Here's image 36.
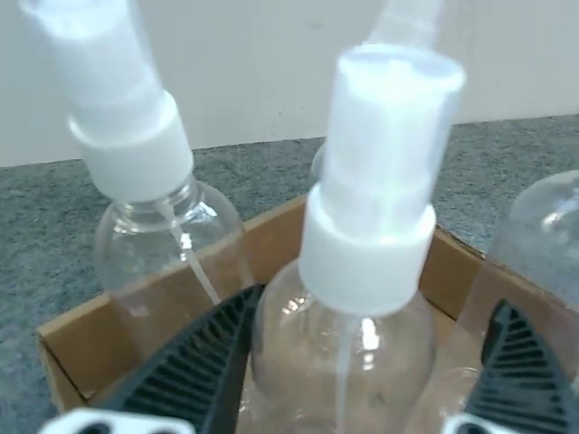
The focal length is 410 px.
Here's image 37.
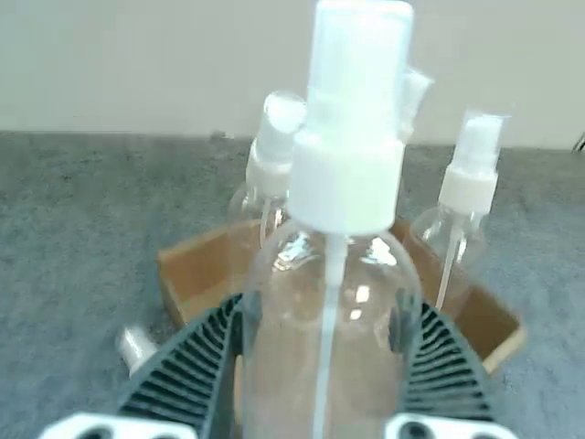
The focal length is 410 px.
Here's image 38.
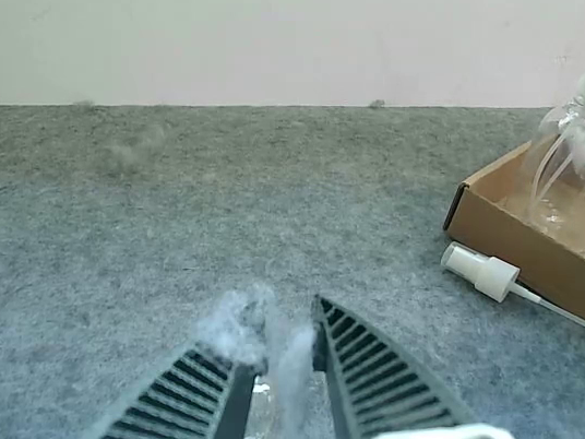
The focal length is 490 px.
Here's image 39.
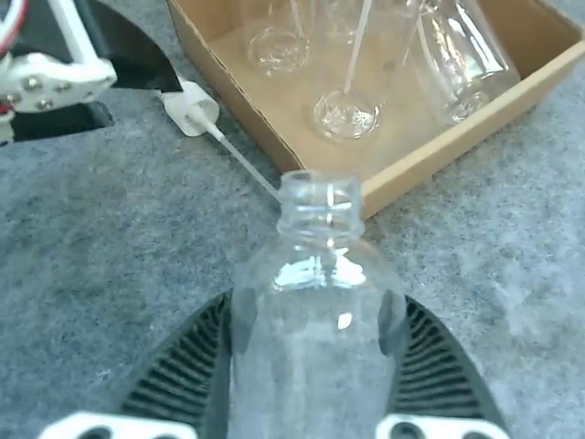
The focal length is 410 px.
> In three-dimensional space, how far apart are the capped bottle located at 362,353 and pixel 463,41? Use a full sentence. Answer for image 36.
The Euclidean distance from the capped bottle located at 362,353 to pixel 463,41 measures 277 mm.
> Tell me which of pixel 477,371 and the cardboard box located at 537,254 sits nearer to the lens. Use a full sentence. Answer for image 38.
Of pixel 477,371 and the cardboard box located at 537,254, the camera is closer to pixel 477,371.
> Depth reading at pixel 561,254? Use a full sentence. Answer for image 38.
From the lens, pixel 561,254 is about 273 mm away.
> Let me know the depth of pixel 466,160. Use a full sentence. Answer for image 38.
The camera is separated from pixel 466,160 by 413 mm.
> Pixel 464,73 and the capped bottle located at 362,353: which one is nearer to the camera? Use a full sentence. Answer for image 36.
In the comparison between pixel 464,73 and the capped bottle located at 362,353, the closer to the camera is the capped bottle located at 362,353.
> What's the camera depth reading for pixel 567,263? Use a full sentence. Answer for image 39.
Pixel 567,263 is at a depth of 192 mm.
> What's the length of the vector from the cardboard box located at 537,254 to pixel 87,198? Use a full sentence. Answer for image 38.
The distance from the cardboard box located at 537,254 to pixel 87,198 is 278 mm.
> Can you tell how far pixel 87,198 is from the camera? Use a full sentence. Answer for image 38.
Pixel 87,198 appears at a camera distance of 320 mm.
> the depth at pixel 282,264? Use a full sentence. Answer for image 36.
Relative to the camera, pixel 282,264 sits at a depth of 207 mm.
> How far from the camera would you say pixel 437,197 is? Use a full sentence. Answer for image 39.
The range from the camera to pixel 437,197 is 205 mm.
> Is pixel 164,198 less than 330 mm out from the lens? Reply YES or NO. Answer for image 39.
YES
